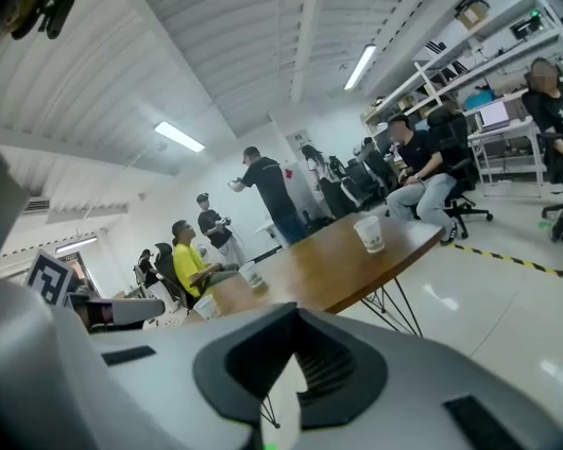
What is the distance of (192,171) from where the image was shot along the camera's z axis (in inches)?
132.73

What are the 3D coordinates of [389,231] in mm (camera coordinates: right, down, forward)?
(359, 25, 467)

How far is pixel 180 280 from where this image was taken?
4.972ft

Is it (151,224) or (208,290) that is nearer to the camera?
(208,290)

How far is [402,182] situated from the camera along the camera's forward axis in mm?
1326

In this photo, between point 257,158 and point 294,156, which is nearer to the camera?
point 257,158

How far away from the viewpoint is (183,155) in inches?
123.14

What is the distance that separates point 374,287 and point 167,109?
2.90 metres

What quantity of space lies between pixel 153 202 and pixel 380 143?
18.554 ft

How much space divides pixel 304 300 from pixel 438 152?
64.93 inches

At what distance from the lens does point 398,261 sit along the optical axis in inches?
12.52

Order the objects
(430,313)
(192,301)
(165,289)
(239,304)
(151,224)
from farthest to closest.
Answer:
(151,224), (165,289), (192,301), (430,313), (239,304)

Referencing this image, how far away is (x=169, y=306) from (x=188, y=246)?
2.42m

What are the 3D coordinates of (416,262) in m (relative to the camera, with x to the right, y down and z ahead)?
(1.182, 0.342, 1.114)

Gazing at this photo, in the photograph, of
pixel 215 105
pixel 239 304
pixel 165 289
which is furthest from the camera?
pixel 165 289

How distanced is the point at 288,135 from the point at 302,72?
4.142ft

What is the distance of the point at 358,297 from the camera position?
1.027 ft

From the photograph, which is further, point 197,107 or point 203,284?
point 197,107

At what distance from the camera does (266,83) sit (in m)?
2.22

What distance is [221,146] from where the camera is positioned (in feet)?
10.89

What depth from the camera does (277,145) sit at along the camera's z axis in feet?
10.86

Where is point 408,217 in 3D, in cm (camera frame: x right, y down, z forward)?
(121.5, -7.2, 127.0)

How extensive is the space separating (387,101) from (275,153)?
254.3cm
